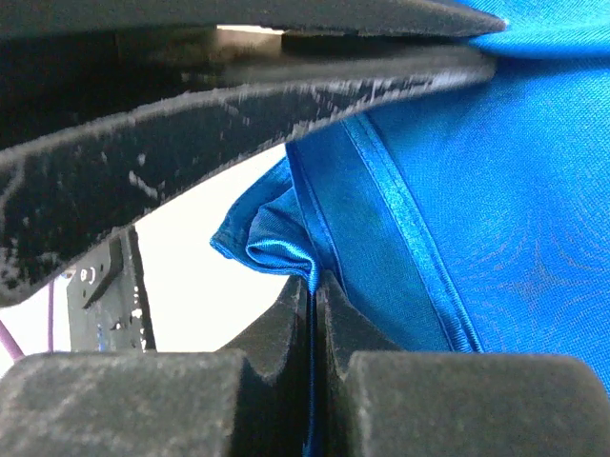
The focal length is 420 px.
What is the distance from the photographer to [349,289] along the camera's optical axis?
13.5cm

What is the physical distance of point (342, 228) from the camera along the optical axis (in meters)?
0.138

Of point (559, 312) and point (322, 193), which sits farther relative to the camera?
point (322, 193)

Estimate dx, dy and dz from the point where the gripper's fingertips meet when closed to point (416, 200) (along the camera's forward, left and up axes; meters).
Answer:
(-0.024, -0.031, 0.026)

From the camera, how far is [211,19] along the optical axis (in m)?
0.064

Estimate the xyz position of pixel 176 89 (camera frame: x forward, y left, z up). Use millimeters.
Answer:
(69, 21, 23)

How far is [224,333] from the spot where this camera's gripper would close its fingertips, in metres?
0.077

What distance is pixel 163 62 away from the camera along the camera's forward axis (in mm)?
72

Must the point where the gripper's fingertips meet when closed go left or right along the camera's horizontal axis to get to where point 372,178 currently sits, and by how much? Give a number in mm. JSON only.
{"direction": "right", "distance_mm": 19}

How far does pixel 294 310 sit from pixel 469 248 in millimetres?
52

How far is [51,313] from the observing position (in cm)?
40.4

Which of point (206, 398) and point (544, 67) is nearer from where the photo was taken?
point (206, 398)

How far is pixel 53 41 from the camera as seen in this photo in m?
0.057

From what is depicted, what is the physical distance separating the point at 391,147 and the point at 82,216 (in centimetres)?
9.4

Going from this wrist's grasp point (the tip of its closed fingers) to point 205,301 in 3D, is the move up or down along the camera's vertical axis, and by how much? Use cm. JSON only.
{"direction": "down", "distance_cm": 2.1}

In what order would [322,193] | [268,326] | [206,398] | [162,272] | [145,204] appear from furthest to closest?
1. [162,272]
2. [322,193]
3. [268,326]
4. [145,204]
5. [206,398]

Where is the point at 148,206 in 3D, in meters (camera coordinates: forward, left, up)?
(0.072, 0.027, 0.004)

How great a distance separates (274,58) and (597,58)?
7.4 centimetres

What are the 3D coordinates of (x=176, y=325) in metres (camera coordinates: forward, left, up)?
(0.240, 0.074, -0.056)

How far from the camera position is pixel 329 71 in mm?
83

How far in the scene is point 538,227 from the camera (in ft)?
0.333

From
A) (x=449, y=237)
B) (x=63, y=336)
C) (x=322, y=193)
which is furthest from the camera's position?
(x=63, y=336)

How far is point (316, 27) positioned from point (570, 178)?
2.70 inches

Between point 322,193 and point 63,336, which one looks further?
point 63,336

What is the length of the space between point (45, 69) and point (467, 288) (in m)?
0.106

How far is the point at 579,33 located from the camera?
0.090 m

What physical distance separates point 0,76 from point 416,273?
106 mm
